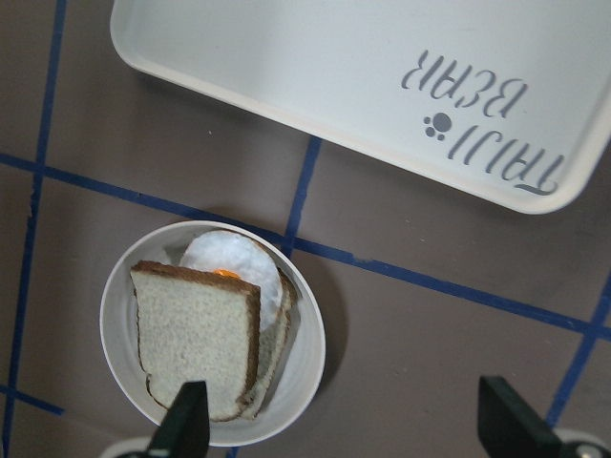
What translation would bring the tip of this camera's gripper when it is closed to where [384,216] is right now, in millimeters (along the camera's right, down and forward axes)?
(49, -68, 191)

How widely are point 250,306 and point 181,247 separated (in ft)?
0.30

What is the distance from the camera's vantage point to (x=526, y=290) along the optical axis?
339mm

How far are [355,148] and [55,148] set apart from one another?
0.27 m

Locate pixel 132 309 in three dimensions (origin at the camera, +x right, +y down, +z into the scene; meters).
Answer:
(-0.158, 0.073, 0.400)

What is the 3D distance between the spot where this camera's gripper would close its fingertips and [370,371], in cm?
22.8

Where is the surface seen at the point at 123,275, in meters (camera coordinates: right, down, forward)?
(-0.158, 0.040, 0.382)

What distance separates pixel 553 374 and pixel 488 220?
13.3 centimetres

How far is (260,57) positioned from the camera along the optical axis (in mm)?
346

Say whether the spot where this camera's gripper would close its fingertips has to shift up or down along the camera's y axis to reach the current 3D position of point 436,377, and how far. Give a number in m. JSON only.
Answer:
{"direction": "down", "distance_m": 0.064}

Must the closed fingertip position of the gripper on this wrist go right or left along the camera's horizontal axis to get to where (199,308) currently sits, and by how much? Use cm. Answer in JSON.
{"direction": "left", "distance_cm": 9.6}

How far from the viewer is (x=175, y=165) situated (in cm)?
37.8

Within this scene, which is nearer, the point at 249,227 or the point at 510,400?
the point at 510,400

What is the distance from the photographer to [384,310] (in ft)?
1.19

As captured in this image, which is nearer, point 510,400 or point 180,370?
point 510,400

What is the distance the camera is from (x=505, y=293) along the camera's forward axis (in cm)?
34.3

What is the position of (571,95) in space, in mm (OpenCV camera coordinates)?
(184, -93, 309)

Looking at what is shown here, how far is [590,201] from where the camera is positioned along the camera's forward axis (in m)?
0.32

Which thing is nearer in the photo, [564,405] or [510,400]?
[510,400]

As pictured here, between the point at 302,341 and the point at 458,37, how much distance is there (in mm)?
264

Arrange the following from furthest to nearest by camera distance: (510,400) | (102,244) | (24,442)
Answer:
(24,442) → (102,244) → (510,400)

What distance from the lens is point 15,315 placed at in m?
0.44

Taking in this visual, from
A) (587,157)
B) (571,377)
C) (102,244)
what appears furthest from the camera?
(102,244)

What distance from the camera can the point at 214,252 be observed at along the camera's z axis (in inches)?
14.07

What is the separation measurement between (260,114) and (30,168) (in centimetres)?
22.8

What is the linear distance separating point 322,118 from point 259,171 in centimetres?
6.7

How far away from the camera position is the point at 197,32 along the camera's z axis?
353 millimetres
